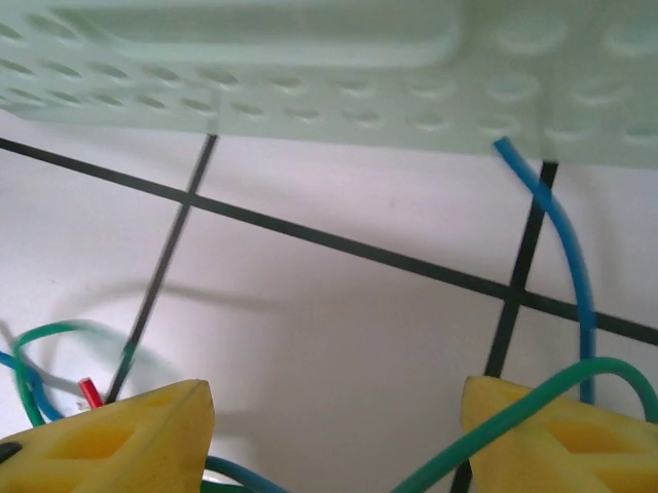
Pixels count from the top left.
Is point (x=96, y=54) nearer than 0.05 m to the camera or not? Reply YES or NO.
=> NO
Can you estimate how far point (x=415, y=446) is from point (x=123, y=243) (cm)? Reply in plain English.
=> The distance of point (x=123, y=243) from point (x=415, y=446) is about 10.6 cm.
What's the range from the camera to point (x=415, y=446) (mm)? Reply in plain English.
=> Seen from the camera, point (x=415, y=446) lies at a depth of 101 mm.
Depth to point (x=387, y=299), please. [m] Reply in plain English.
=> From where the picture was taken, point (x=387, y=299) is about 0.109 m away.
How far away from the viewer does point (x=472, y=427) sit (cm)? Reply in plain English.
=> Along the camera's viewing axis, point (x=472, y=427) is 8.8 cm out.
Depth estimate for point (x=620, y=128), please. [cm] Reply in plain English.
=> Relative to the camera, point (x=620, y=128) sits at a depth of 8.1 cm.
